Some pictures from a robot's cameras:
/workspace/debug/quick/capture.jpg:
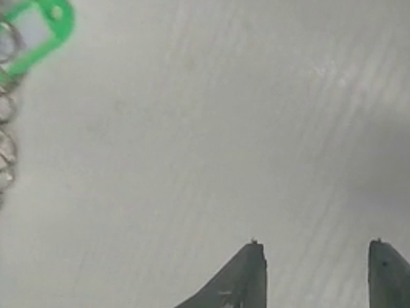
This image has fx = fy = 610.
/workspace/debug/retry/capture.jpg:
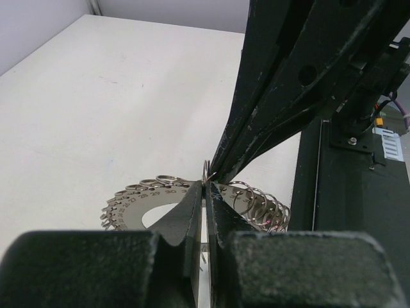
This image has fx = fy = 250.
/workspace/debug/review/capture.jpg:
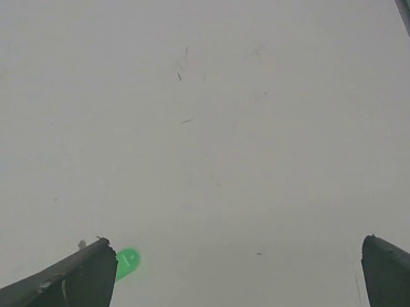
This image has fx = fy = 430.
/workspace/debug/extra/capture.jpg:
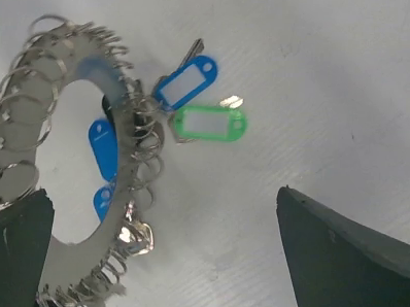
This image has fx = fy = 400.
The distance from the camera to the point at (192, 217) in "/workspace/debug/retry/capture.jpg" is 9.2 cm.
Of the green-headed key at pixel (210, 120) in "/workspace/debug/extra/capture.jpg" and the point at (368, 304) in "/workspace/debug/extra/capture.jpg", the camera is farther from the green-headed key at pixel (210, 120) in "/workspace/debug/extra/capture.jpg".
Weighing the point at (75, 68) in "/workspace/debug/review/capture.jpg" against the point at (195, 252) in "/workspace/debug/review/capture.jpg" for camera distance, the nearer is the point at (195, 252) in "/workspace/debug/review/capture.jpg".
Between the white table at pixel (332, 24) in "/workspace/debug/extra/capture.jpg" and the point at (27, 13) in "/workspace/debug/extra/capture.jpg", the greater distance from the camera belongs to the point at (27, 13) in "/workspace/debug/extra/capture.jpg".
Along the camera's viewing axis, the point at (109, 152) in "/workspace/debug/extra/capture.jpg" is 28.2 cm out.
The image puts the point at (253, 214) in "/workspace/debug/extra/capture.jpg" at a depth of 26.1 cm.
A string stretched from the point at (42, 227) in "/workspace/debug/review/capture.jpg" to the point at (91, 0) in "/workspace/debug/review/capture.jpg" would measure 33.4 cm.
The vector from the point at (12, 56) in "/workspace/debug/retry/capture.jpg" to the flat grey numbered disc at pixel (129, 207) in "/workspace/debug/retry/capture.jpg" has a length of 67.8 cm.
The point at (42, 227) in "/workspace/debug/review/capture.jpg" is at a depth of 42.6 cm.
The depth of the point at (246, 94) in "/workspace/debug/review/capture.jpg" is 50.0 cm.
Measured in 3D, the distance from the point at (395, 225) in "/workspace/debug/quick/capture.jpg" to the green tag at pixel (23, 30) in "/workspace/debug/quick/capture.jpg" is 17.1 cm.
